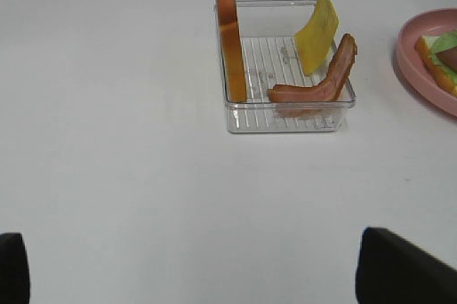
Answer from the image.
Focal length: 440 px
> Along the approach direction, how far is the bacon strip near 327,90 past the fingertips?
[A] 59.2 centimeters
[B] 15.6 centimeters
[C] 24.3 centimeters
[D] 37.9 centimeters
D
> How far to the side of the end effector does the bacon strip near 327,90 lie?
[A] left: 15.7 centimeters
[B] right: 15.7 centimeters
B
